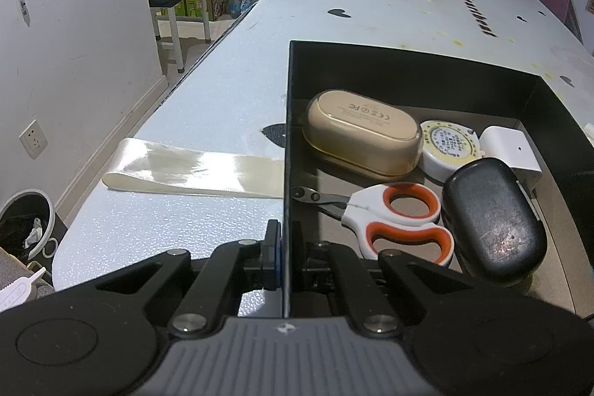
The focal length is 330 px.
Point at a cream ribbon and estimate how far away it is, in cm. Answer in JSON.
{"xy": [195, 167], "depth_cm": 19.7}
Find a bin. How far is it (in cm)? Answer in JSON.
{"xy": [23, 221], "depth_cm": 70.4}
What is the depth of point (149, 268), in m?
0.083
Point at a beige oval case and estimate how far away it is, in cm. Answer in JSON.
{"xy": [362, 130], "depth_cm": 17.6}
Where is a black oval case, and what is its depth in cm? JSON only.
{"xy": [494, 221], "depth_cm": 14.4}
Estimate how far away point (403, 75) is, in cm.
19.9
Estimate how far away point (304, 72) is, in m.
0.200
